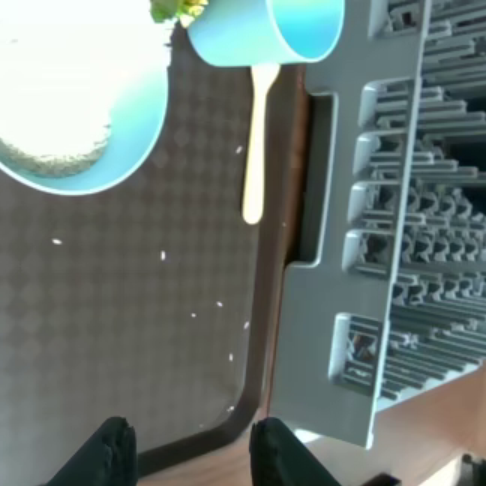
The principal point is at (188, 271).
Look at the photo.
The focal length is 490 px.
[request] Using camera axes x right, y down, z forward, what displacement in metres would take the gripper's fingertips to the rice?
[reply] (-0.078, -0.150, 0.169)
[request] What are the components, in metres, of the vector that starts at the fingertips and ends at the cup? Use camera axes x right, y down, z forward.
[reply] (0.036, -0.177, 0.195)
